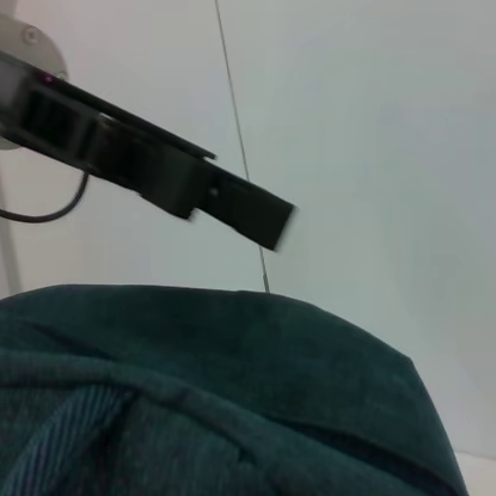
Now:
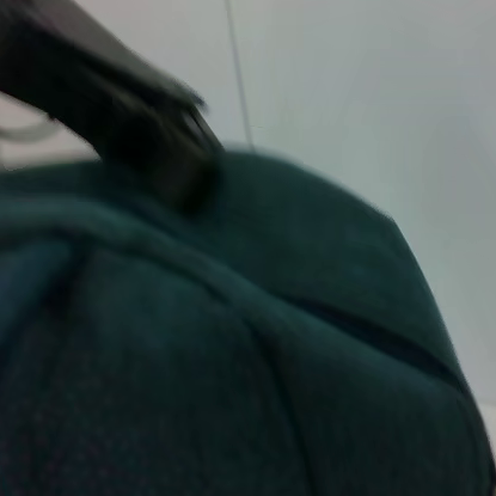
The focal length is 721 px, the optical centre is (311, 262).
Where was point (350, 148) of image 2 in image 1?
[353, 219]
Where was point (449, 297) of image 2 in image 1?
[456, 360]
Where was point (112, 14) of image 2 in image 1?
[122, 99]
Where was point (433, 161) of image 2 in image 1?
[432, 230]
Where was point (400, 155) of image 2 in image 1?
[401, 225]
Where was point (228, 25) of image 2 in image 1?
[233, 107]
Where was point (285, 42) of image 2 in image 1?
[286, 122]
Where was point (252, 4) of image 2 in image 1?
[255, 87]
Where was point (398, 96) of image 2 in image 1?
[396, 169]
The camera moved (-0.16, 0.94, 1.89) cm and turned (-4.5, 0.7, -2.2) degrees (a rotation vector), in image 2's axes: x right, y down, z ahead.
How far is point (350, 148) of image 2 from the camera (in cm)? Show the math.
Same point in image 1: (353, 219)
Lens distortion: small
With the camera's turn undone = (353, 219) rotated by (4.5, -0.7, 2.2) degrees = (347, 163)
Shift in y = 163 − 148 = 15 px
Pixels from centre = 163 − 262 = -99 px
Depth = (focal length × move down − pixels from centre × move ahead) ÷ shift = (721 × 0.94 − (-99) × 1.89) ÷ 15 = (677.74 − (-187.11)) ÷ 15 = 864.85 ÷ 15 = 57.7 cm
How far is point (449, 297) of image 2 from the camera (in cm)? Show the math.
Same point in image 1: (456, 360)
Lens distortion: small
With the camera's turn undone = (456, 360) rotated by (4.5, -0.7, 2.2) degrees = (443, 308)
Shift in y = 308 − 297 = 11 px
Pixels from centre = 308 − 262 = 46 px
Depth = (focal length × move down − pixels from centre × move ahead) ÷ shift = (721 × 0.94 − 46 × 1.89) ÷ 11 = (677.74 − 86.94) ÷ 11 = 590.8 ÷ 11 = 53.7 cm
